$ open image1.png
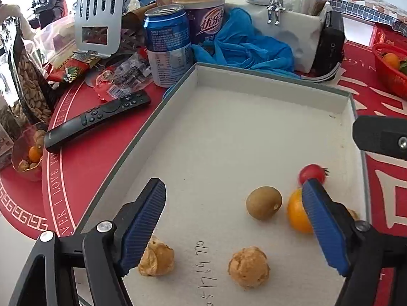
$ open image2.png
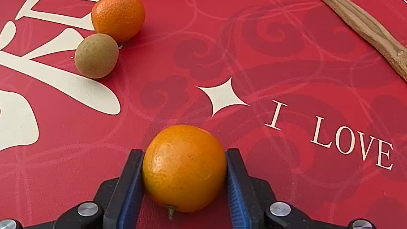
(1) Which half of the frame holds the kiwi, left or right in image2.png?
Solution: left
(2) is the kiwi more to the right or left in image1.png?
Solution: right
